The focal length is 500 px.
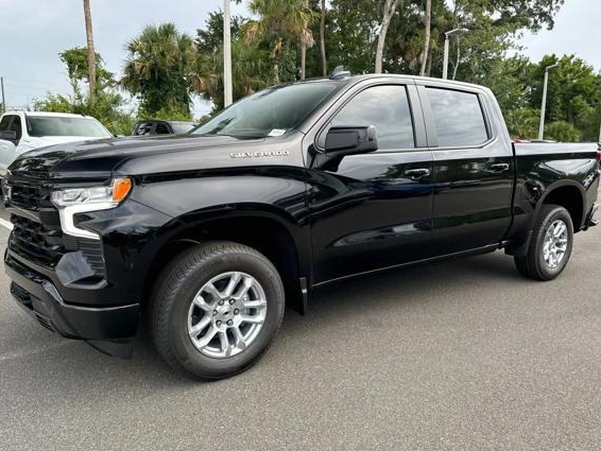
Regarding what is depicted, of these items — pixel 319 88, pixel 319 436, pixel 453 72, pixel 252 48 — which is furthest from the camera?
pixel 453 72

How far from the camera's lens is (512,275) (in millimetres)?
5210

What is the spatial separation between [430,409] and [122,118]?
54.0 ft

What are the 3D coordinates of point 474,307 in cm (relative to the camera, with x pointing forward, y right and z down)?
(423, 147, 69)

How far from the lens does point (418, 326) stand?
3793 millimetres

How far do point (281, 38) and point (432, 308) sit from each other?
24.3 metres

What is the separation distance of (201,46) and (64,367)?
3735 centimetres

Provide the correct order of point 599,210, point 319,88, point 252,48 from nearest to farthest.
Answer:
1. point 319,88
2. point 599,210
3. point 252,48

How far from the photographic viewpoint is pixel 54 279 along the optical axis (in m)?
2.60

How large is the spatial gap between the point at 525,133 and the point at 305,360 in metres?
39.2

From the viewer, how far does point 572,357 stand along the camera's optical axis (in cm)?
327

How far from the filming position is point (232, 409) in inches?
105

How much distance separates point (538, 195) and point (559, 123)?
45.3 meters

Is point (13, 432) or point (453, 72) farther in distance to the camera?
point (453, 72)

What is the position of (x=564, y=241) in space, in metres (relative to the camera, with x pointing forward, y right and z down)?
(5.07, 2.67, 0.16)

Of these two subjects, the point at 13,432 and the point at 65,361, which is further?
the point at 65,361

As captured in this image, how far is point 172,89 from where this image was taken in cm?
2208

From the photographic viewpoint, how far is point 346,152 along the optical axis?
312 centimetres

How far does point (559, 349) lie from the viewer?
338cm

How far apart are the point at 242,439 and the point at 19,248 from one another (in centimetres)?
177

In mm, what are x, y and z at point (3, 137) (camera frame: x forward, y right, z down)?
(8521, -4992, -1480)

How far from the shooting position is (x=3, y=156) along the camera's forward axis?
9623 millimetres

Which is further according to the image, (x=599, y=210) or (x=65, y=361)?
(x=599, y=210)
